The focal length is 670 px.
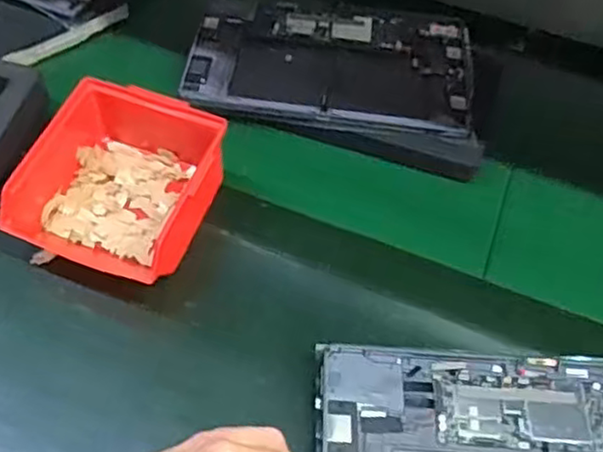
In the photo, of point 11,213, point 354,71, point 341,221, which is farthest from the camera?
point 354,71

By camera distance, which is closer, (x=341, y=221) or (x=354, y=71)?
(x=341, y=221)

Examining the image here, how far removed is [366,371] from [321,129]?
226mm

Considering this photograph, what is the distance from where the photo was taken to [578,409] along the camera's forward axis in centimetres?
43.1

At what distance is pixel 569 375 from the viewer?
44.4cm

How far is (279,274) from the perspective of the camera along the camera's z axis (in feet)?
1.603

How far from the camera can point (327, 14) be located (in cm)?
66.0

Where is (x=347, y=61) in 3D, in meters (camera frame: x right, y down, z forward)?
(0.043, -0.154, 0.627)

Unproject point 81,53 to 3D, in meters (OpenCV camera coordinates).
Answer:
(-0.203, -0.159, 0.610)

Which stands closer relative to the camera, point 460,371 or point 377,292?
point 460,371

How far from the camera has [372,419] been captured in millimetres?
415

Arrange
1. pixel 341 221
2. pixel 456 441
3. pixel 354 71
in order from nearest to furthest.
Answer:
pixel 456 441 → pixel 341 221 → pixel 354 71

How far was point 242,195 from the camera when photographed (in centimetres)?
53.5

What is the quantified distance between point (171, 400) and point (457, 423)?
18.2 cm

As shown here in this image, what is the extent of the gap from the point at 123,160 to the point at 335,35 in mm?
243

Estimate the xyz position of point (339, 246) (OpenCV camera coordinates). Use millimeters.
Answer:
(29, 16, 516)

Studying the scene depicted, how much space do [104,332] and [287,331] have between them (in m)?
0.127

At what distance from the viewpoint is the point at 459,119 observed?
586mm

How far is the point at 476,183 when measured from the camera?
567 mm

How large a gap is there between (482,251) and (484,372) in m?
0.122

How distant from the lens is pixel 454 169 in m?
0.568

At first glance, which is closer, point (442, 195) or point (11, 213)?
point (11, 213)

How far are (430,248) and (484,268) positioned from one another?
0.142 ft
